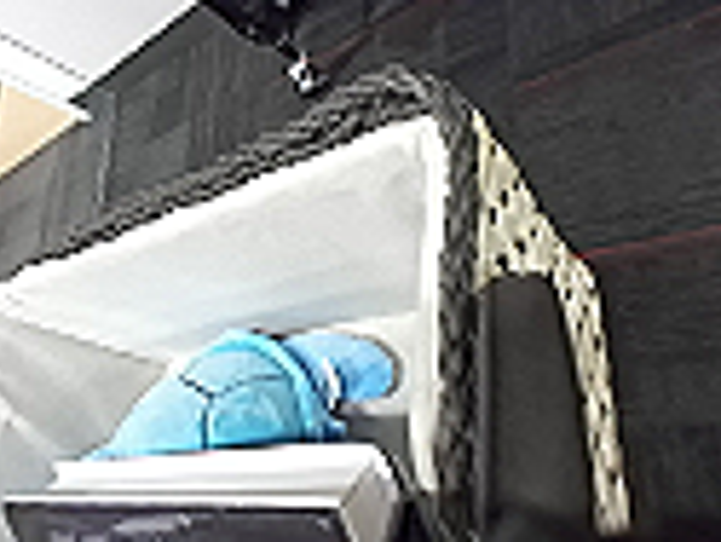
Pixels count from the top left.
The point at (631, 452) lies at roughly 0.7 m from the camera.
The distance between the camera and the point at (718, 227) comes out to 0.7 m.
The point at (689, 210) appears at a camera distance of 0.7 m.
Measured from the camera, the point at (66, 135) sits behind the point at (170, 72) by 0.4 m.
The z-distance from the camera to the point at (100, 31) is 1.6 m.
